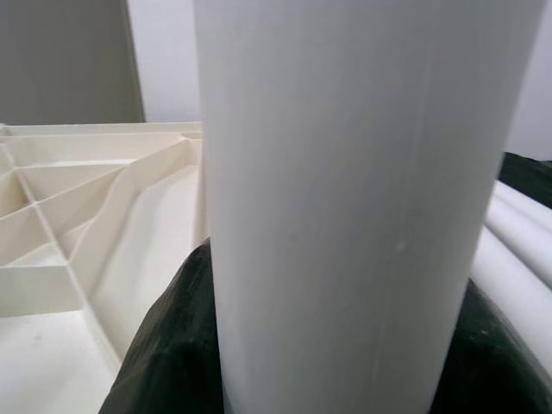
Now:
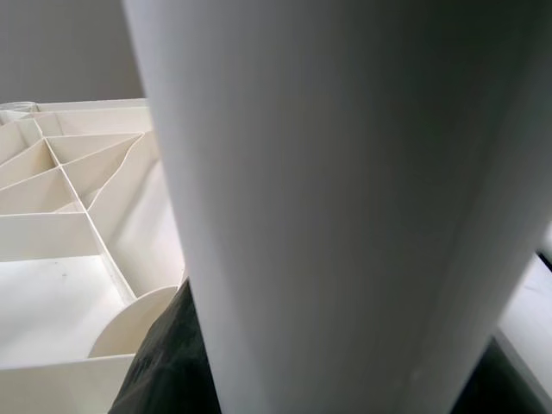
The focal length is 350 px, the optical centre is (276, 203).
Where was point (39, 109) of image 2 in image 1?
[10, 133]
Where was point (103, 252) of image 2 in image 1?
[85, 307]
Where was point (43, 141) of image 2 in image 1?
[13, 173]
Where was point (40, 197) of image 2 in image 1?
[10, 240]
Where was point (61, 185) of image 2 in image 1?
[36, 226]
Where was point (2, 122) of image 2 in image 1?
out of view
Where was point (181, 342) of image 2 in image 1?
on the gripper
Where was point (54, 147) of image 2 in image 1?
[28, 180]
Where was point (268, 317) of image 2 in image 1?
out of view
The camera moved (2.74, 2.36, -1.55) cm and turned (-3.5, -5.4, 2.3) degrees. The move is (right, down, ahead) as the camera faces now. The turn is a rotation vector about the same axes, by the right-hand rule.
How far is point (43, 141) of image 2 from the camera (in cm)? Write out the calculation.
Match in image 1: (13, 173)
Lens distortion: small
With the camera's turn undone = (13, 173) rotated by (3.5, 5.4, -2.3) degrees = (59, 163)
Parallax in y = 163 - 141 = 22 px
Pixels from centre = 163 - 203 = -40 px
Depth = (focal length · move down - pixels from centre · move ahead) / parallax = (350 · 2.36 - (-40) · (-1.55)) / 22 = (826 - 62) / 22 = 764 / 22 = 34.7 cm
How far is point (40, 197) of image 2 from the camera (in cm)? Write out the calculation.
Match in image 1: (10, 240)
Lens distortion: small
With the camera's turn undone = (10, 240) rotated by (3.5, 5.4, -2.3) degrees = (61, 226)
Parallax in y = 226 - 197 = 29 px
Pixels from centre = 226 - 203 = 23 px
Depth = (focal length · move down - pixels from centre · move ahead) / parallax = (350 · 2.36 - 23 · (-1.55)) / 29 = (826 - (-35.65)) / 29 = 861.65 / 29 = 29.7 cm
